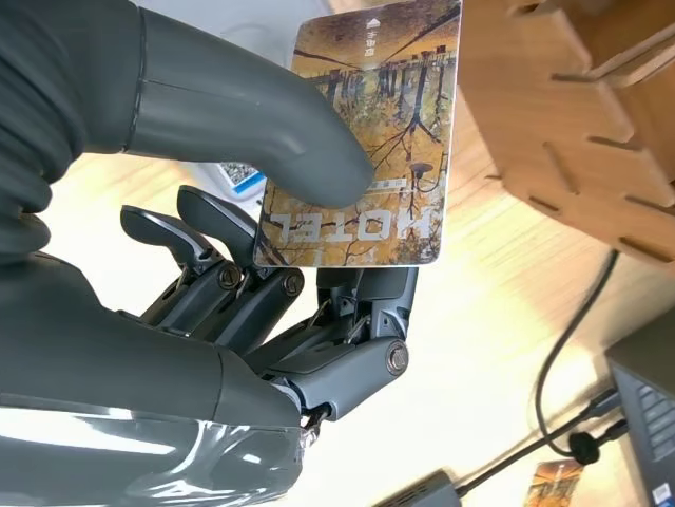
Q1. Could you estimate how far pixel x=619, y=357 is from the camera? Use inches. Number only.
A1. 12.7

Q2. What's the distance from my viewpoint to pixel x=461, y=233? Use inches. Number only.
A2. 11.0

Q3. How far do you reckon pixel x=503, y=226 is from pixel x=619, y=357? Use inches. Number only.
A3. 5.7

Q4. need distance pixel x=517, y=352 to pixel x=509, y=113
Use inches. Number only.
A4. 7.4

Q5. Identify whichever of pixel x=586, y=82 and pixel x=509, y=113 lies farther from the camera.
A5. pixel x=509, y=113

Q6. From this vantage point, how far off is pixel x=503, y=226? Use inches. Number only.
A6. 11.2

